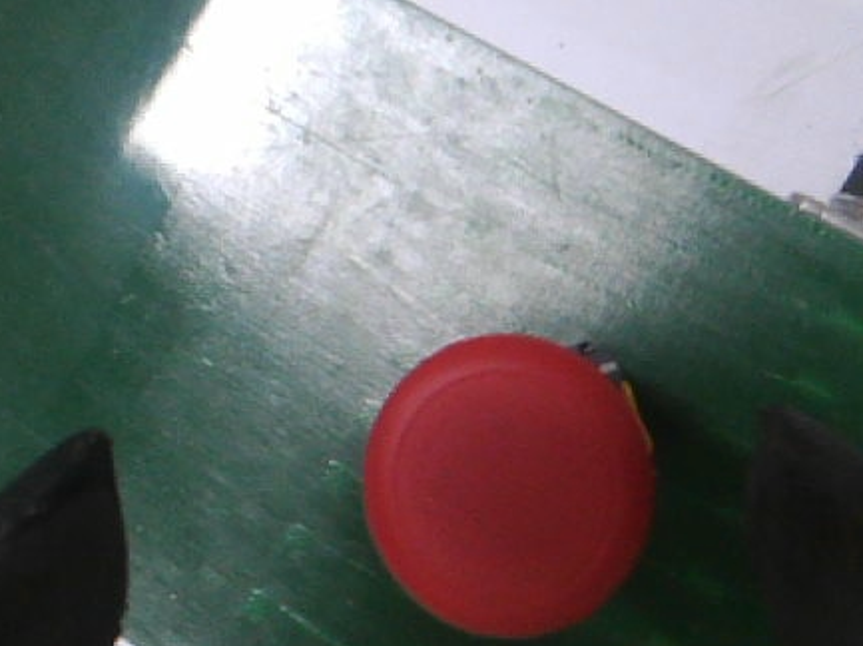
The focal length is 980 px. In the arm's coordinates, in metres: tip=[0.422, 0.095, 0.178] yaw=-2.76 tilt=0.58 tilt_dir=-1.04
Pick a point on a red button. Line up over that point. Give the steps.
Red button: pixel (509, 461)
Where the gripper would land: (461, 493)
Offset right in the image ≈ 0.007 m
Offset up in the image ≈ 0.004 m
Image right, in the arm's axes = (cos(yaw), sin(yaw)) = (cos(-2.76), sin(-2.76)) = (-0.928, -0.372)
Image up, in the arm's axes = (-sin(yaw), cos(yaw)) = (0.372, -0.928)
Move = offset right × image right + offset up × image up = 0.007 × (-0.928, -0.372) + 0.004 × (0.372, -0.928) = (-0.005, -0.006) m
New position = tip + move = (0.422, 0.095) + (-0.005, -0.006) = (0.417, 0.089) m
Length of the move = √((-0.005)² + (-0.006)²) = 0.008 m
Already lined up (within 0.02 m)? 0.008 < 0.02, so yes
